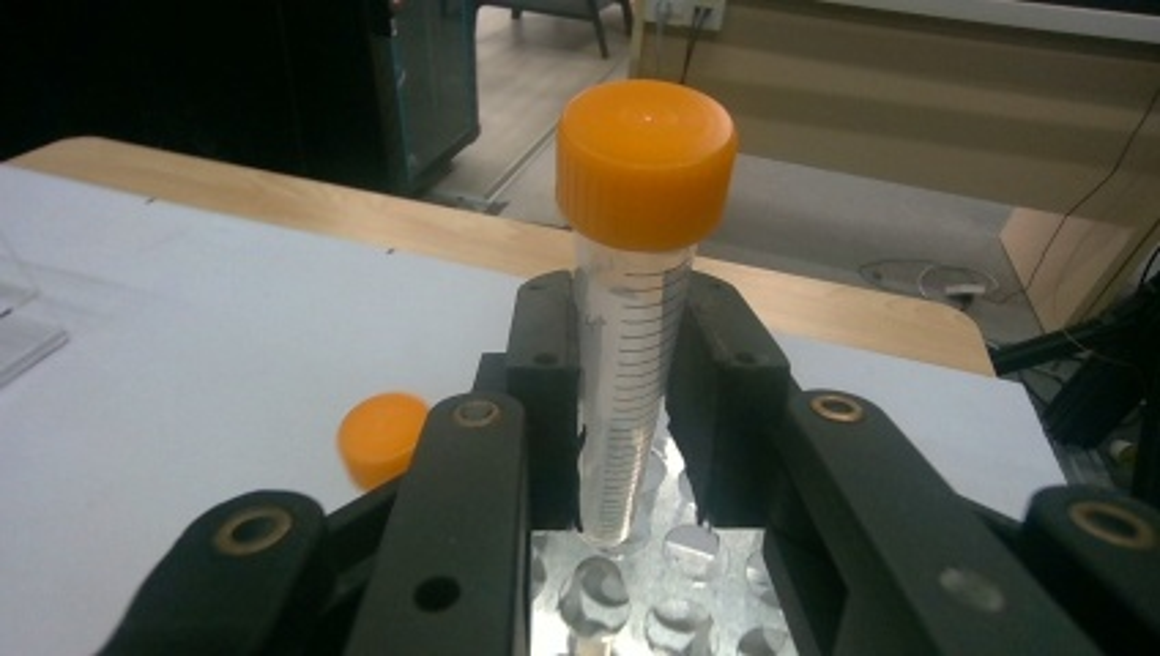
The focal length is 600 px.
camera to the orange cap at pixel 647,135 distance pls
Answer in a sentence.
By my estimate, the orange cap at pixel 647,135 is 0.057 m from the camera.

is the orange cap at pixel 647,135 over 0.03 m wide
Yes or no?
no

